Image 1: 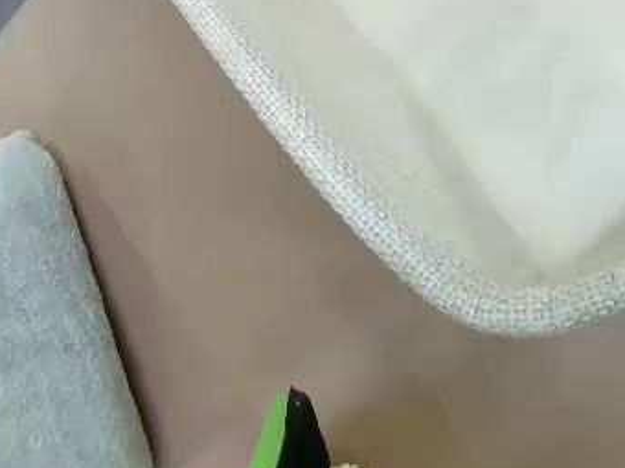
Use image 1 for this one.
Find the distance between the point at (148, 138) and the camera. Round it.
30 cm
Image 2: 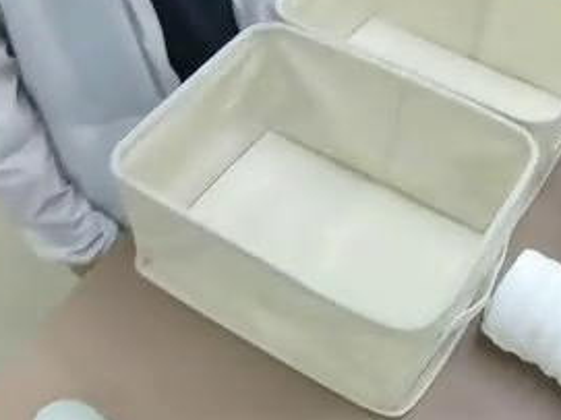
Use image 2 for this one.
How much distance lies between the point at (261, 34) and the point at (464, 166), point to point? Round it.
22 cm
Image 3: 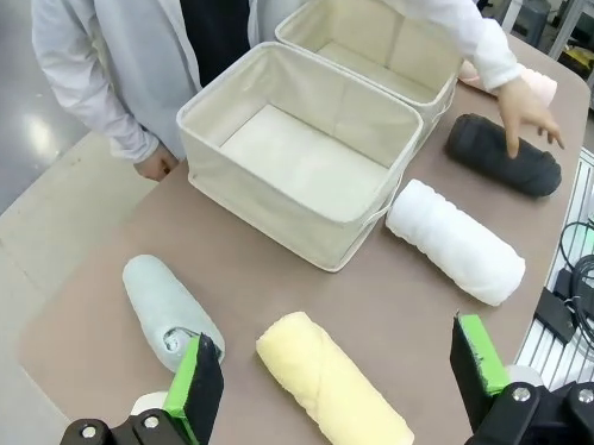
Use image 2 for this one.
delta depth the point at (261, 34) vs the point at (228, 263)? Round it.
12 cm
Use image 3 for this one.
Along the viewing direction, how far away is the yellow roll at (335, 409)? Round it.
44 cm
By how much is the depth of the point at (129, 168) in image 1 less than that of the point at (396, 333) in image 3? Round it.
26 cm
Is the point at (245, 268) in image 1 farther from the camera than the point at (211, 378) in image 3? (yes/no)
Yes
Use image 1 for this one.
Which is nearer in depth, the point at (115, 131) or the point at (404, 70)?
The point at (404, 70)
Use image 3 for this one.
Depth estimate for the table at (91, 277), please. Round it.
57 cm
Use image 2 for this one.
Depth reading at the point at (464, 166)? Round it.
64 cm
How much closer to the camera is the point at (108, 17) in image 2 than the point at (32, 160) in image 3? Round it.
104 cm
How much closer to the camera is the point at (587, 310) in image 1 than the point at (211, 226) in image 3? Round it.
52 cm
